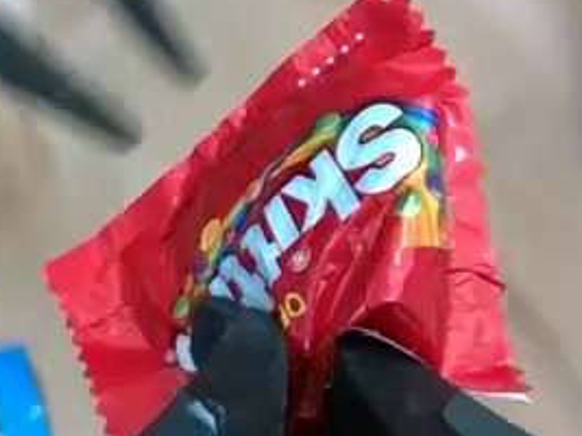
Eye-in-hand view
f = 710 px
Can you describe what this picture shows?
A close-up of a shiny red Skittles packet at the tips of dark gripper fingers, with a blurry beige surface behind it.
Distance of the surface at <177, 247> from the lens in cm? Format: JSON
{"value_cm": 12.3}
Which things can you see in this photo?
A red Skittles packet, dark gripper fingers, blurry dark prongs at the upper left, and part of a blue object at the left edge, on a beige surface.
Which is nearest the camera out of the surface at <173, 140> and the surface at <386, 90>? Format: JSON
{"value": "surface at <386, 90>"}
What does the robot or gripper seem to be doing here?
Gripping a candy packet
Is it the surface at <101, 70> or the red candy packet at <310, 256> that's closer to the camera? Format: JSON
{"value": "red candy packet at <310, 256>"}
